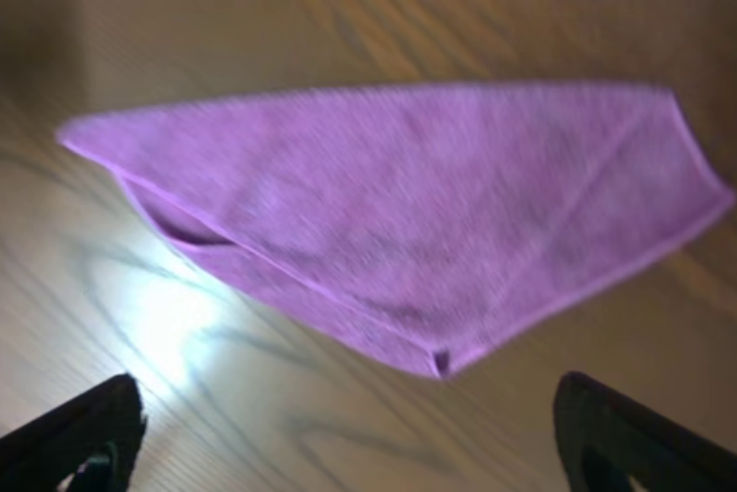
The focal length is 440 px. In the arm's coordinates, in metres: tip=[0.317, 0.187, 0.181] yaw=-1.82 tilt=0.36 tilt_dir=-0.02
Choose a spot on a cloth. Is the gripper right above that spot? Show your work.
Cloth: pixel (419, 212)
Where the gripper would land: (368, 275)
Error right in the image ≈ 0.032 m
Error up in the image ≈ 0.040 m
Image right, in the arm's axes = (cos(yaw), sin(yaw)) = (cos(-1.82), sin(-1.82)) = (-0.247, -0.969)
Image up, in the arm's axes = (-sin(yaw), cos(yaw)) = (0.969, -0.247)
Move = error right × image right + error up × image up = 0.032 × (-0.247, -0.969) + 0.040 × (0.969, -0.247) = (0.031, -0.041) m
Target = tip + move = (0.317, 0.187) + (0.031, -0.041) = (0.348, 0.146) m
Distance to move = √(0.031² + (-0.041)²) = 0.051 m
Lined up (within 0.02 m)? 0.051 ≥ 0.02, so no
